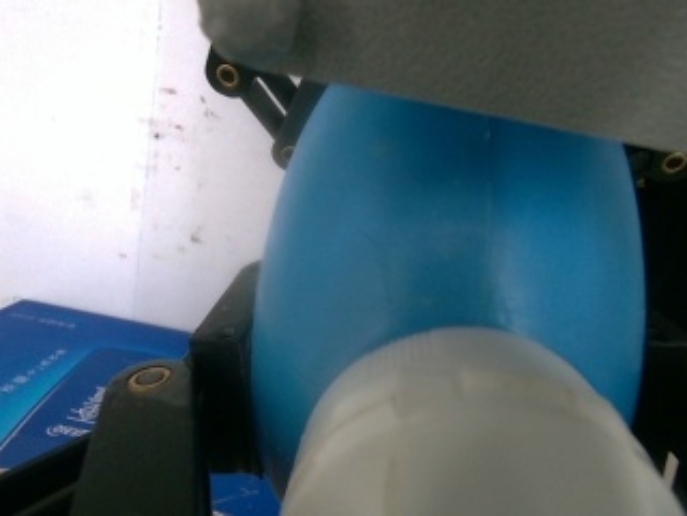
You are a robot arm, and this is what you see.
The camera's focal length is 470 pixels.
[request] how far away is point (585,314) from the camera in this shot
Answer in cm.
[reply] 6.5 centimetres
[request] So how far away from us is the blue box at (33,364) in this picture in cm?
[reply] 29.6 centimetres
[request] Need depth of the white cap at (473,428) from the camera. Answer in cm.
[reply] 4.8 centimetres
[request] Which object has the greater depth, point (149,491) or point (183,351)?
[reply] point (183,351)
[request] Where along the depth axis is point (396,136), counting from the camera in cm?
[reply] 6.8 centimetres
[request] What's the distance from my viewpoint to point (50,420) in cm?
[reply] 25.4 centimetres
